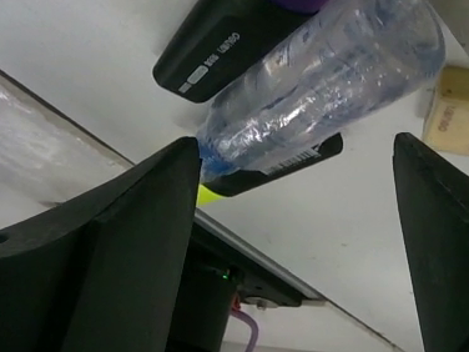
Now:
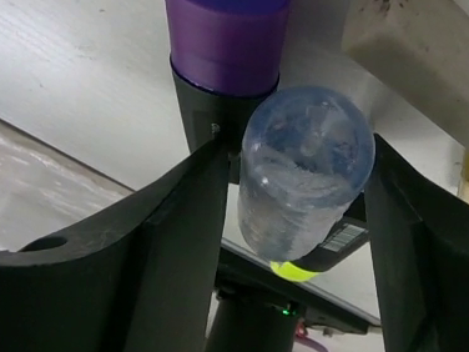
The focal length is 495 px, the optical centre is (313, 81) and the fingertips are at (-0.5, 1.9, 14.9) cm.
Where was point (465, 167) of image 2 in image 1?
[440, 84]
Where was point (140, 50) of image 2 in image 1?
out of view
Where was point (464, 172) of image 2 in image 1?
[439, 89]
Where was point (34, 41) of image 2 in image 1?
out of view
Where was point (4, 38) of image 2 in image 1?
out of view
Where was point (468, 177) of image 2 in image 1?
[442, 93]
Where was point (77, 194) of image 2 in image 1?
[21, 134]
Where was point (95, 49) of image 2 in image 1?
out of view
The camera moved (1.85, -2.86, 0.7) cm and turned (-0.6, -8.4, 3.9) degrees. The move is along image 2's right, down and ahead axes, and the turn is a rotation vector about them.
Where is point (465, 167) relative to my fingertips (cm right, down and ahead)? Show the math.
Match in image 1: (440, 84)
Lens distortion: small
Corrected for the turn = (440, 84) rotated by (0.6, 8.4, -3.9) degrees = (521, 67)
Parallax in y = 67 - 167 = -100 px
Pixels from centre = 67 - 81 = -14 px
Depth = (focal length * move down - pixels from centre * move ahead) / parallax = (495 * (-2.86) - (-14) * 0.7) / (-100) = (-1415.7 - (-9.8)) / (-100) = -1405.9 / (-100) = 14.1 cm
Right of the camera = (x - centre x) * depth / focal length = (465 - 313) * 14.1 / 495 = 4.3 cm
Down from the camera = (y - centre y) * depth / focal length = (167 - 81) * 14.1 / 495 = 2.4 cm
From the fingertips = (right, down, depth) - fingertips = (4.3, 2.4, 14.1) - (-0.5, 1.9, 14.9) = (4.8, 0.5, -0.8) cm
Between the fingers? maybe
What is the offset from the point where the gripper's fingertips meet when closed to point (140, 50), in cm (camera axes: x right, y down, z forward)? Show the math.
Match in image 1: out of view, so can't triangulate
Estimated depth ~ 14.2 cm
Right of the camera = (x - centre x) * depth / focal length = (140 - 313) * 14.2 / 495 = -5.0 cm
Down from the camera = (y - centre y) * depth / focal length = (50 - 81) * 14.2 / 495 = -0.9 cm
From the fingertips = (right, down, depth) - fingertips = (-5.0, -0.9, 14.2) - (-0.5, 1.9, 14.9) = (-4.5, -2.8, -0.7) cm
Between the fingers? no
